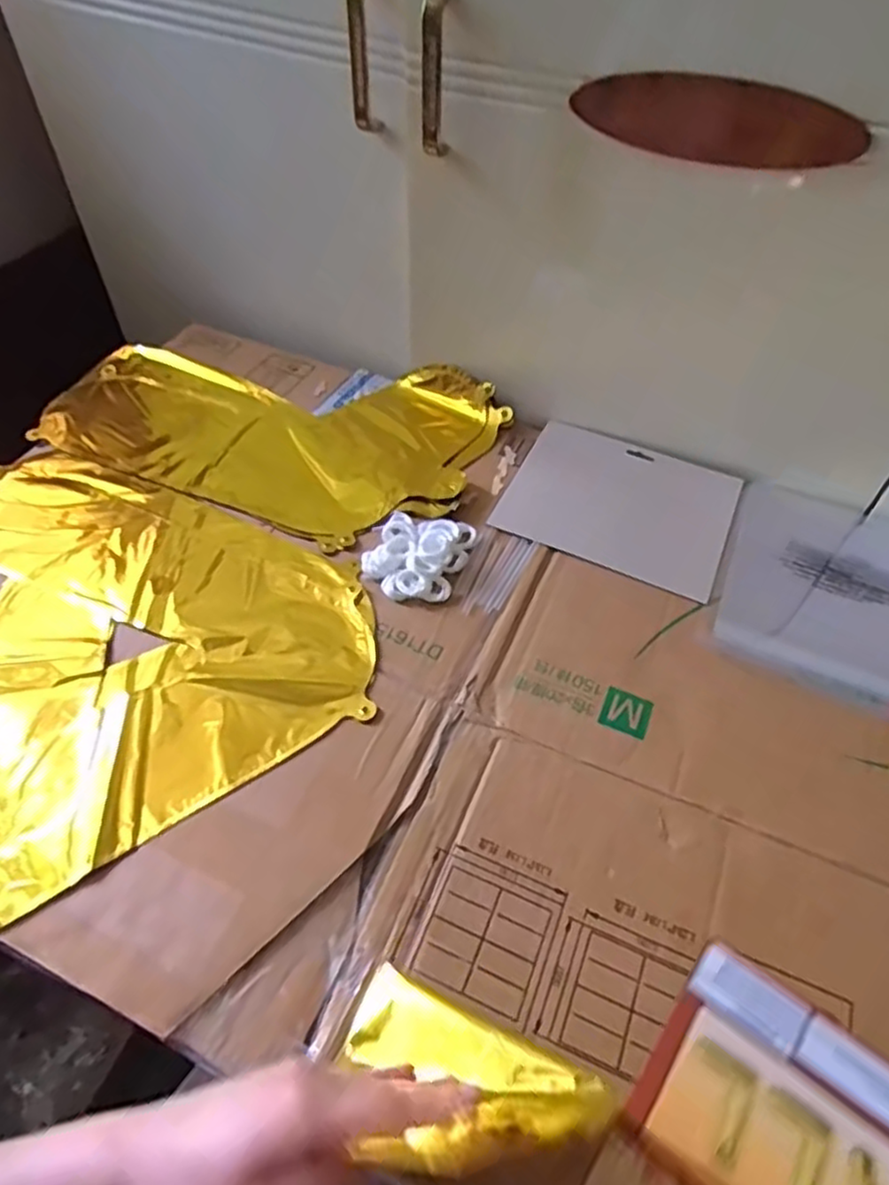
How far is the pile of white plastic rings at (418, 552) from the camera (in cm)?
57.0
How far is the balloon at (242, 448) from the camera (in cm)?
67.4
